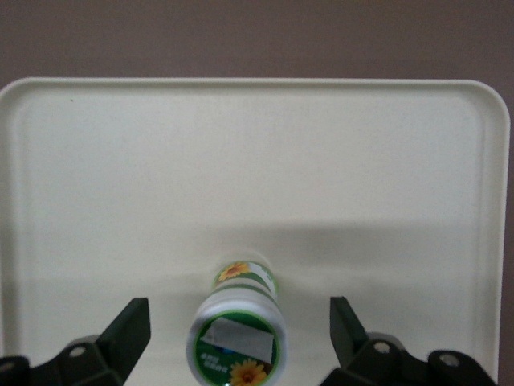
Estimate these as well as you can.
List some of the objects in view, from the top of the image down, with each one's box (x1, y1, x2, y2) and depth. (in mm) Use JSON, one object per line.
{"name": "white plastic tray", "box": [0, 79, 509, 386], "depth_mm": 243}
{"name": "white plastic bottle", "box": [186, 260, 288, 386], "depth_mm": 153}

